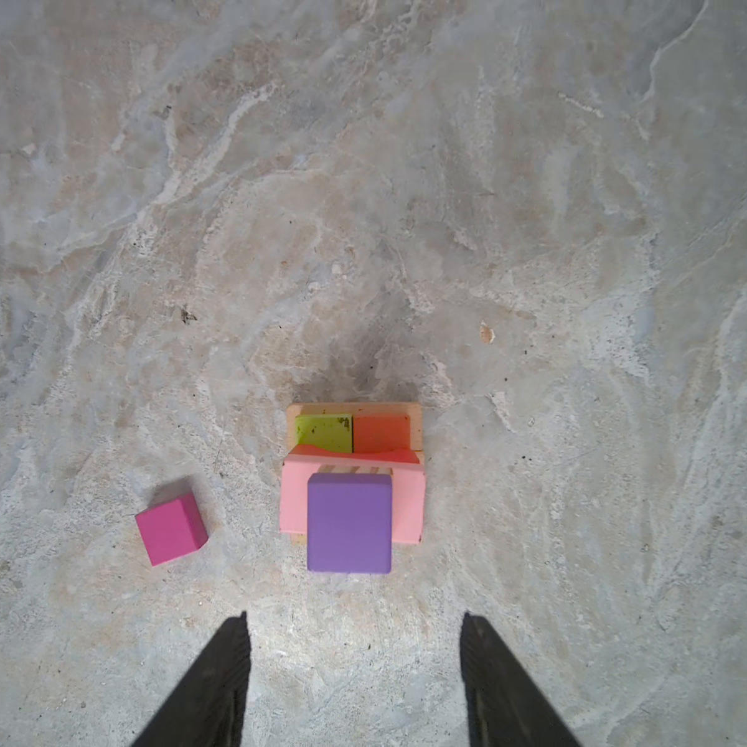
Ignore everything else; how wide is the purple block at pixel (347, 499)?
Maybe 1.1 in.
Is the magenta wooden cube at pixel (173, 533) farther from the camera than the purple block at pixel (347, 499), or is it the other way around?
The magenta wooden cube, by depth.
